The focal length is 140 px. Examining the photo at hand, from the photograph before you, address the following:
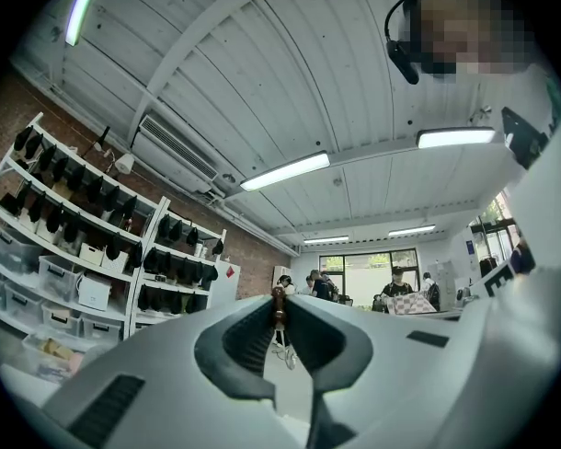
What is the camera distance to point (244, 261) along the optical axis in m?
3.762

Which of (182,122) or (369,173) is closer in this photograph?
(182,122)

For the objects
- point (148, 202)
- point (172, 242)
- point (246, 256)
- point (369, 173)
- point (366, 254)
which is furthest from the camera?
point (366, 254)

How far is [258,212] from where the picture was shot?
3737mm

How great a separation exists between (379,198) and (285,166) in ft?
7.412

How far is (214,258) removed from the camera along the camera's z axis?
2121 millimetres

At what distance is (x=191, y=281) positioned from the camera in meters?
1.805

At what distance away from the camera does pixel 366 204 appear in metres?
2.889

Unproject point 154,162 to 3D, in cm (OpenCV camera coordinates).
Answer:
(-207.4, -103.3, 170.3)

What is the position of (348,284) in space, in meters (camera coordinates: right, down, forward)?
(2.620, 2.327, 4.850)

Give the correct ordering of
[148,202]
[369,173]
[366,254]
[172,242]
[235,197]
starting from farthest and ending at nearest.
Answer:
[366,254]
[235,197]
[369,173]
[172,242]
[148,202]

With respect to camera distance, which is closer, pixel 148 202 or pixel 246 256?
pixel 148 202

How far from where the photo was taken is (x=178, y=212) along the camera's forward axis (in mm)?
2321

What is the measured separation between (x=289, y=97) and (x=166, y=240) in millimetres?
2331

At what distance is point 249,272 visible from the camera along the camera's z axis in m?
3.891

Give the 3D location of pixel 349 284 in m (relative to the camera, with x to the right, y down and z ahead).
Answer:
(2.680, 2.317, 4.814)

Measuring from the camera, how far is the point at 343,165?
1739 mm

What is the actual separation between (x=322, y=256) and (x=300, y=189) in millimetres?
3894

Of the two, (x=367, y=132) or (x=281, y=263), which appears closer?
(x=367, y=132)

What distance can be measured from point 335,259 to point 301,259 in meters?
1.440

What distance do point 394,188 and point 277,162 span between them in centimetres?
231.7

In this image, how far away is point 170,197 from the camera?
2.190 metres

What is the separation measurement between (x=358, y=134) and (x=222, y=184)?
101.53 inches
